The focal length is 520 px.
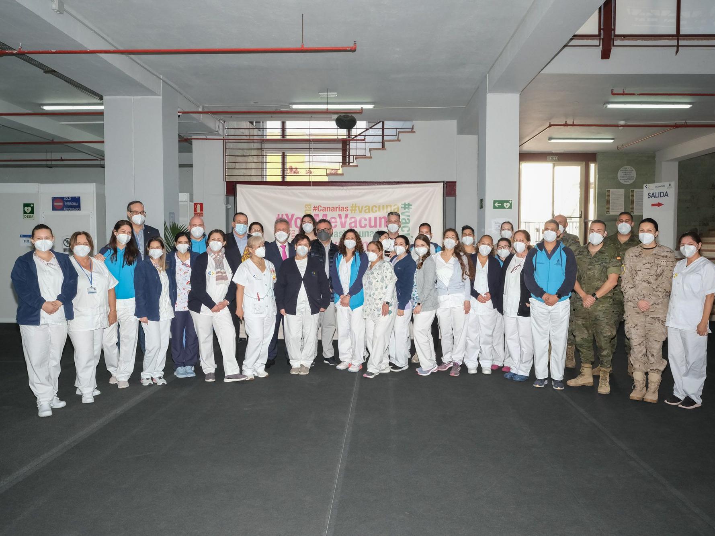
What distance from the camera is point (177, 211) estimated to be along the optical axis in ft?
29.6

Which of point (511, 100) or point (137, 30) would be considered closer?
point (137, 30)

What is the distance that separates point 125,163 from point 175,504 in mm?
6725

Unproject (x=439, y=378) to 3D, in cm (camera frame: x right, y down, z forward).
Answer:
(93, 126, 587)

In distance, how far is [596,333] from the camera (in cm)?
543

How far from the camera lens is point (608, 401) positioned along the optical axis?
5.00 meters

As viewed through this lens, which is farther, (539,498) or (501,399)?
(501,399)

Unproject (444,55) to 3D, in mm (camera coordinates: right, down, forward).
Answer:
(1271, -3107, 7545)

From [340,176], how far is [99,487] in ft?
29.8

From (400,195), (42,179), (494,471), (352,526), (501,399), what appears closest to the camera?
(352,526)

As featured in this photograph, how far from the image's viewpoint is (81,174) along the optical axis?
1739 centimetres

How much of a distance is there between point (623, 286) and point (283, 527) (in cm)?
408

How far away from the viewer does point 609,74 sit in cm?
785

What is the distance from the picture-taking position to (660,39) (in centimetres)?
766

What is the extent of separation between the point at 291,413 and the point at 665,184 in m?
8.76

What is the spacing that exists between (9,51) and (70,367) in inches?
156

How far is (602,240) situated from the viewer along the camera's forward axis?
546cm

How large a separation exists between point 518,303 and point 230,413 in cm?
324

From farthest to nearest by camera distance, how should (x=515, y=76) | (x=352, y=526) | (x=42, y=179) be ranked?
1. (x=42, y=179)
2. (x=515, y=76)
3. (x=352, y=526)

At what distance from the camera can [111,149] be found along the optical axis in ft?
27.5

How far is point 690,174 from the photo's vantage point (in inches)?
593

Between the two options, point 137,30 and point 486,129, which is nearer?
point 137,30

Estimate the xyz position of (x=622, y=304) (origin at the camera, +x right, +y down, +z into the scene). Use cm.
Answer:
(301, 42, 582)
